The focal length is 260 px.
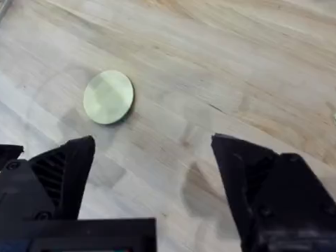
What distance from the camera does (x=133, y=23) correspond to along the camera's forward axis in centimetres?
54.8

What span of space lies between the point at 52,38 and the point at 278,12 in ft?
1.64

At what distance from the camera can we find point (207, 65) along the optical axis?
48.6 cm

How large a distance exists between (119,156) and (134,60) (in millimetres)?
201

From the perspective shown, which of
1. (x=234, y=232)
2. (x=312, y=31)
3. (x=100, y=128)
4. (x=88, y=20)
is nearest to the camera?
(x=234, y=232)

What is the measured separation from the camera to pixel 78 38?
58.2 cm

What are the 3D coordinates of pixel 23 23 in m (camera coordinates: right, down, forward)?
(-0.375, -0.268, 0.641)

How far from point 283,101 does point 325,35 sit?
0.426ft

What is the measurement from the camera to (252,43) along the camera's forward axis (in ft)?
1.55

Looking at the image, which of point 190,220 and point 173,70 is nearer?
point 190,220

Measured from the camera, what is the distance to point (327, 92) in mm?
424

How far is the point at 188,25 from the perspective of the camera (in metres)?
0.51

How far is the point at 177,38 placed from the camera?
0.51 metres

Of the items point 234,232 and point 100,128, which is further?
point 100,128

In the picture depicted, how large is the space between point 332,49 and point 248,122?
0.582 feet

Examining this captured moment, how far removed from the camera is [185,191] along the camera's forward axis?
0.45 m

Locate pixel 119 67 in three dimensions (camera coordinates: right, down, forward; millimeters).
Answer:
(-102, -124, 537)

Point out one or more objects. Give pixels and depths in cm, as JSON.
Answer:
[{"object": "cream plate", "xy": [107, 96], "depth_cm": 52.6}]
